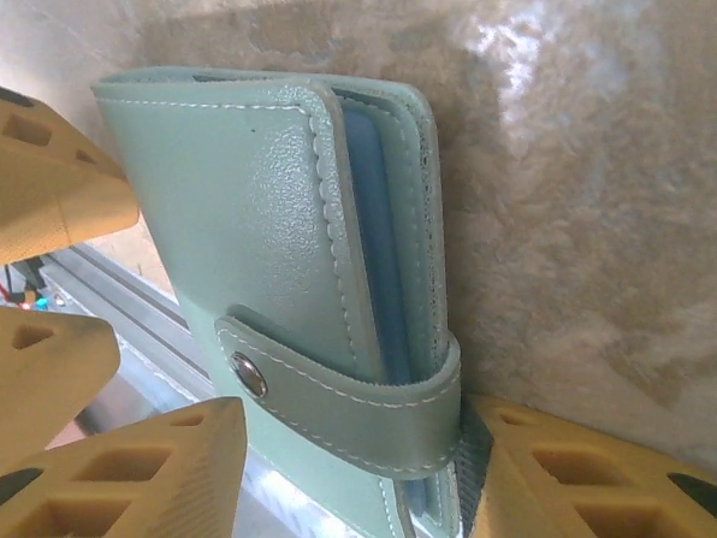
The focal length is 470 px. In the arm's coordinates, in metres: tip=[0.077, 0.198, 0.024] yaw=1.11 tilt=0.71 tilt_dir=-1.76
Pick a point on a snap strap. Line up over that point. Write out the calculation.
Snap strap: at (329, 394)
Spot straight below the gripper: (359, 426)
Offset right in the image ≈ 0.002 m
Offset up in the image ≈ 0.023 m
Image right, in the arm's axes = (cos(yaw), sin(yaw)) = (cos(1.11), sin(1.11)) = (0.445, 0.896)
Image up, in the arm's axes = (-sin(yaw), cos(yaw)) = (-0.896, 0.445)
Move = offset right × image right + offset up × image up = 0.002 × (0.445, 0.896) + 0.023 × (-0.896, 0.445) = (-0.020, 0.012) m
Target = tip + move = (0.077, 0.198) + (-0.020, 0.012) = (0.057, 0.210) m
Length of the move = √((-0.020)² + 0.012²) = 0.023 m
Lined up to begin with (within 0.02 m)? 0.023 ≥ 0.02, so no
